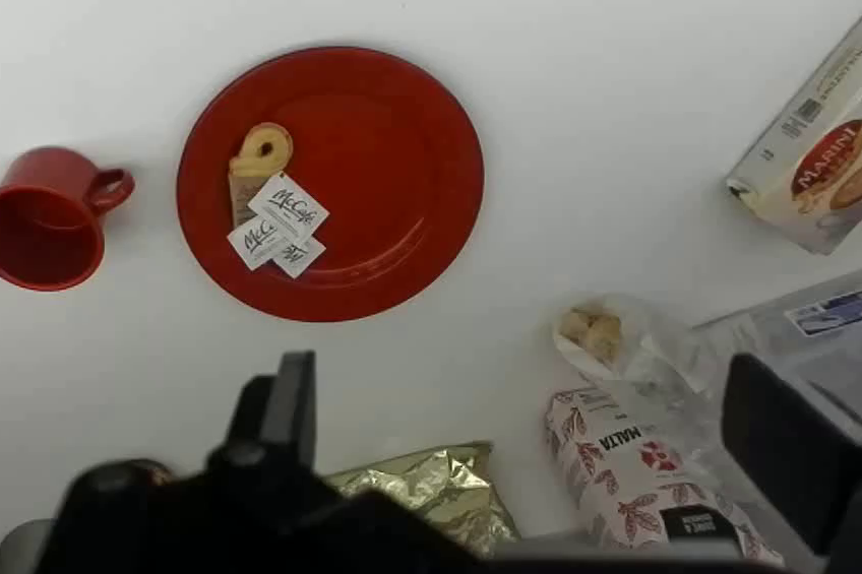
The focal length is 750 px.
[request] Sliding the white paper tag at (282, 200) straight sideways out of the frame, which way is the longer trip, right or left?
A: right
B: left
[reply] A: right
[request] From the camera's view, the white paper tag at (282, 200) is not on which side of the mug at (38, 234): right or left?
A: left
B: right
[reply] A: left
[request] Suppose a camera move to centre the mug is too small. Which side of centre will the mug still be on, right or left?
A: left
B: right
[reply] A: left
